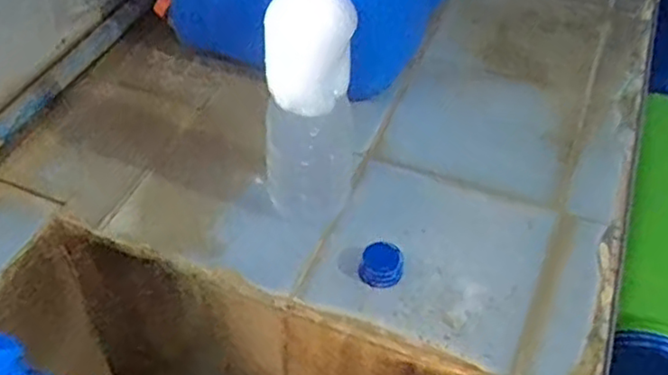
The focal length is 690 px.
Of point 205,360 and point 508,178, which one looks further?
point 508,178

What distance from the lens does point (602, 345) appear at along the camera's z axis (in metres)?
0.583

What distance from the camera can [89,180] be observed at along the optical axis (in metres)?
0.693

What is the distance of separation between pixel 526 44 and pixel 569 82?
71 millimetres

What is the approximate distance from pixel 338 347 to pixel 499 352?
137 mm

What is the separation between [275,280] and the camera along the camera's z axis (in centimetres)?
70.5

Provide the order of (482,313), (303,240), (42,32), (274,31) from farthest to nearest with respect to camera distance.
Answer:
1. (42,32)
2. (303,240)
3. (482,313)
4. (274,31)

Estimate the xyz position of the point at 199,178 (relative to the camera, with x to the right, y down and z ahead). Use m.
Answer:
(-0.141, -0.009, 0.719)

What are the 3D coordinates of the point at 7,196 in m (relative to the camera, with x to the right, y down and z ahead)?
(-0.331, 0.010, 0.683)

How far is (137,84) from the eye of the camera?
2.679ft

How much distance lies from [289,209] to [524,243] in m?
0.221

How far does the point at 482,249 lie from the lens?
2.094ft

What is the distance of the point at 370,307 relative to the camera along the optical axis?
23.91 inches

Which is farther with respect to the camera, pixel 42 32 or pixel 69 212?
pixel 42 32

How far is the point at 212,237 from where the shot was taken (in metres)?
0.652

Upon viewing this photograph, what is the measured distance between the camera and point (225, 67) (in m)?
0.843

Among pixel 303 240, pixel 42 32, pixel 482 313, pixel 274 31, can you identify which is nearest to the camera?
pixel 274 31

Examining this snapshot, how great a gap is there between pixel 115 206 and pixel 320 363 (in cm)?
24.9

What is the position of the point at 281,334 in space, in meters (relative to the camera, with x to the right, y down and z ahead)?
(-0.049, 0.135, 0.631)

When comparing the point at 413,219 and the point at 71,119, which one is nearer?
the point at 413,219

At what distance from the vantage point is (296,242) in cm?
69.2

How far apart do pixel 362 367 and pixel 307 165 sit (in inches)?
7.37

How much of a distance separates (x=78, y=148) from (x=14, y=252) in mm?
146
